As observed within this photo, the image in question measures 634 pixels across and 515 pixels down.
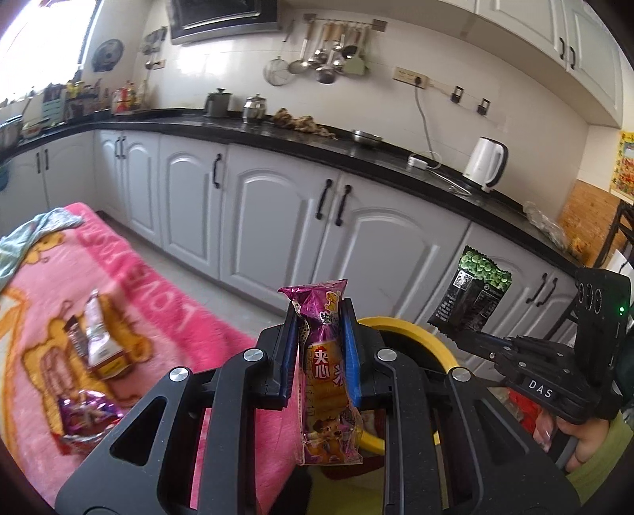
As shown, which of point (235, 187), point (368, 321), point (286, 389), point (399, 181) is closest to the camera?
point (286, 389)

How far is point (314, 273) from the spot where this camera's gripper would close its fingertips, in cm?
70.8

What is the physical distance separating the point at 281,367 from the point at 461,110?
1.27m

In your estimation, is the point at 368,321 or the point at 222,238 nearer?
the point at 368,321

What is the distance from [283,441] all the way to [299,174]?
658 millimetres

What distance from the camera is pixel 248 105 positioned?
937mm

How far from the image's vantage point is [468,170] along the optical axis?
33.91 inches

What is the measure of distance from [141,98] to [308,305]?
2.14 metres

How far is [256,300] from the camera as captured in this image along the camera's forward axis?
1039 mm

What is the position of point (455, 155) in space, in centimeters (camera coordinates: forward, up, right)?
(96.8, 46.3, 66.5)

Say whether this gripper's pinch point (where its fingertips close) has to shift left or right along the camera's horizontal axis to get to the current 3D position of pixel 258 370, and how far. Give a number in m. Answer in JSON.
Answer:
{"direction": "left", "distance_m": 0.019}

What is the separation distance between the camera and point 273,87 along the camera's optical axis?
109.2 centimetres

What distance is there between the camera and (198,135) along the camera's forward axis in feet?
2.39

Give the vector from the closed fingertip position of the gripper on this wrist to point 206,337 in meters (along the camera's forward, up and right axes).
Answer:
(0.141, -0.072, -0.138)

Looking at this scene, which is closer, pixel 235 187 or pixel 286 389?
pixel 286 389

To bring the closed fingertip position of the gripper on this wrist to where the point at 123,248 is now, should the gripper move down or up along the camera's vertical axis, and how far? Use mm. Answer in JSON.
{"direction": "up", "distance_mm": 41}

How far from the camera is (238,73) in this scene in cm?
109.4

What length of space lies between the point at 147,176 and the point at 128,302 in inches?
36.73

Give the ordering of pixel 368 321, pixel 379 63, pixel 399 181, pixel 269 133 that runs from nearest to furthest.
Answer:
pixel 368 321, pixel 399 181, pixel 269 133, pixel 379 63

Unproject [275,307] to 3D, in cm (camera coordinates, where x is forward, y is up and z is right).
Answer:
(100.5, -23.2, -17.5)

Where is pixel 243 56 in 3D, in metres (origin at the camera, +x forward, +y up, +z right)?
(1.036, 1.141, -0.426)

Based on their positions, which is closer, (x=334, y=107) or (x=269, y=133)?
(x=269, y=133)

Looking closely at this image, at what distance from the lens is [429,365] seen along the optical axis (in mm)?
418

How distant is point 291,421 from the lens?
21.4 cm

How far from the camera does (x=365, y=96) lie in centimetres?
98.8

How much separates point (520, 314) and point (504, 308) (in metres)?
0.09

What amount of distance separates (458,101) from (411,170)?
59.6cm
